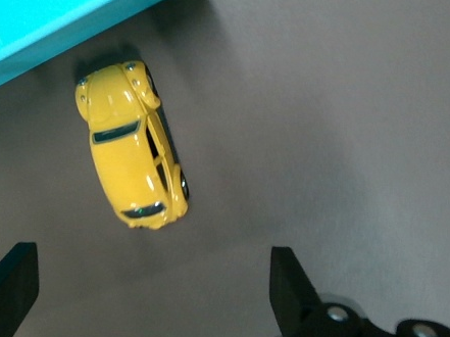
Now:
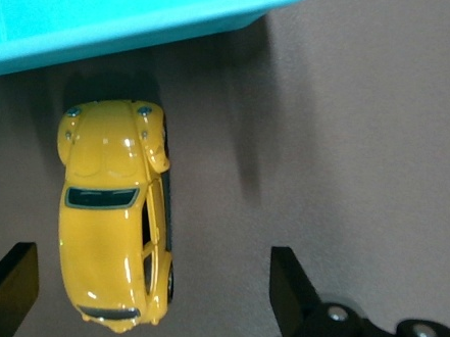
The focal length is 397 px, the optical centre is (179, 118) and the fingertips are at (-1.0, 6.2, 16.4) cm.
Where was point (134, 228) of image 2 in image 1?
[144, 145]
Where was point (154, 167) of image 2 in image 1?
[148, 104]
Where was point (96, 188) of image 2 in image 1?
[111, 128]
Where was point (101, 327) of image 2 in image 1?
[143, 230]
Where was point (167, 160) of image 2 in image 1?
[157, 98]
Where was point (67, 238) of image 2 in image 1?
[101, 165]
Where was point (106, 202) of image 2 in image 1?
[120, 134]
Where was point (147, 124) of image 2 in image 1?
[134, 74]
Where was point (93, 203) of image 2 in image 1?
[112, 137]
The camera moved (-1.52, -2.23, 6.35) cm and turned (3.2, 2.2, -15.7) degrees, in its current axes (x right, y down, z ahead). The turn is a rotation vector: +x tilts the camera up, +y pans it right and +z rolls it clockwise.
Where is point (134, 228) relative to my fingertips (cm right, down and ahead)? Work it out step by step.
Match in image 1: (144, 145)
Lens distortion: small
With the camera's turn undone = (144, 145) rotated by (-3.2, -2.2, 15.7) degrees = (119, 155)
Shift in y = 155 - 228 = -73 px
Pixels from centre = 155 - 118 = 37 px
Depth = (focal length * move down - pixels from centre * move ahead) / shift = (397 * (-2.23) - 37 * 6.35) / (-73) = (-885.31 - 234.95) / (-73) = -1120.26 / (-73) = 15.3 cm
Right of the camera = (x - centre x) * depth / focal length = (134 - 179) * 15.3 / 397 = -1.7 cm
Down from the camera = (y - centre y) * depth / focal length = (228 - 118) * 15.3 / 397 = 4.2 cm
From the fingertips = (right, down, depth) - fingertips = (-1.7, 4.2, 15.3) - (-1.0, 6.2, 16.4) = (-0.7, -2.0, -1.1) cm
Between the fingers? no
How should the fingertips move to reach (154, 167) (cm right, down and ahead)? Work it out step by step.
Match in image 1: (148, 104)
Lens distortion: small
With the camera's turn undone = (148, 104) rotated by (-3.2, -2.2, 15.7) degrees = (135, 116)
Shift in y = 116 - 167 = -51 px
Pixels from centre = 116 - 118 = -2 px
Depth = (focal length * move down - pixels from centre * move ahead) / shift = (397 * (-2.23) - (-2) * 6.35) / (-51) = (-885.31 - (-12.7)) / (-51) = -872.61 / (-51) = 17.1 cm
Right of the camera = (x - centre x) * depth / focal length = (154 - 179) * 17.1 / 397 = -1.1 cm
Down from the camera = (y - centre y) * depth / focal length = (167 - 118) * 17.1 / 397 = 2.1 cm
From the fingertips = (right, down, depth) - fingertips = (-1.1, 2.1, 17.1) - (-1.0, 6.2, 16.4) = (-0.1, -4.1, 0.7) cm
Between the fingers? no
